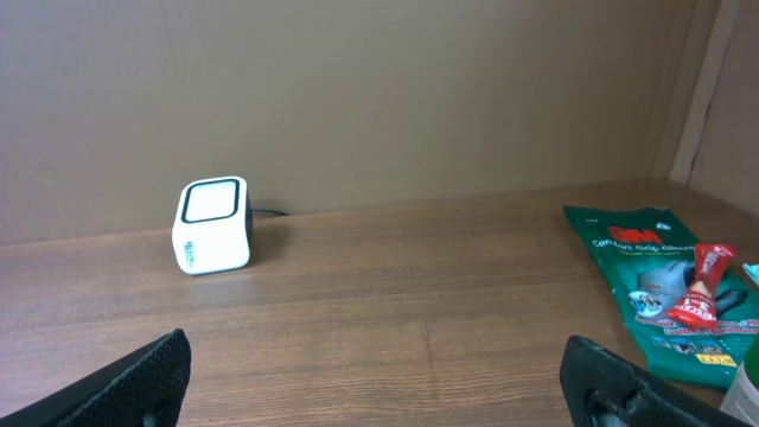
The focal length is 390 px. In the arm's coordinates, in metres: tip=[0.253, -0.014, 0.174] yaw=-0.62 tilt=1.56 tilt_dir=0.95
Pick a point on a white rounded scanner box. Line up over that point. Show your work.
White rounded scanner box: at (211, 233)
Where the gripper would land: below the image
Gap right in the image ≈ -0.216 m
Gap up in the image ≈ 0.348 m
Image right, in the arm's axes = (cos(yaw), sin(yaw)) = (cos(-0.62), sin(-0.62)) = (0.814, -0.581)
Image up, in the arm's axes = (-sin(yaw), cos(yaw)) = (0.581, 0.814)
Move = gap right × image right + gap up × image up = -0.216 × (0.814, -0.581) + 0.348 × (0.581, 0.814) = (0.026, 0.409) m
Target = tip + move = (0.253, -0.014) + (0.026, 0.409) = (0.279, 0.395) m
Length of the move = √(0.026² + 0.409²) = 0.410 m
Lined up before the move (within 0.02 m)? 0.410 ≥ 0.02, so no
